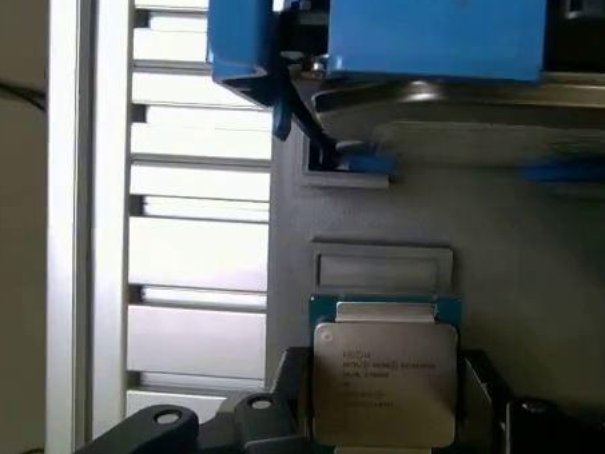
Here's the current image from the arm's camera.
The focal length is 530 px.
### quick q: the spot at pixel x=34, y=397 under 50cm from the cam?
no

### Please report the distance between the lens and the spot at pixel x=75, y=291.
about 23.6cm

### In terms of depth, which comes first from the camera: the spot at pixel x=537, y=166 or the spot at pixel x=95, y=164?
the spot at pixel x=537, y=166

### What is the depth value of the spot at pixel x=290, y=196?
about 21.6cm

### Judging from the image, how far is the spot at pixel x=75, y=291 from the spot at pixel x=290, y=196?
about 10.4cm

### Camera distance of the spot at pixel x=379, y=298?
about 15.1cm

### Distance from camera to the spot at pixel x=158, y=293: does it exceed 10cm?
yes

### Please estimate how far the spot at pixel x=95, y=164 lies from the spot at pixel x=158, y=293.
about 6.2cm

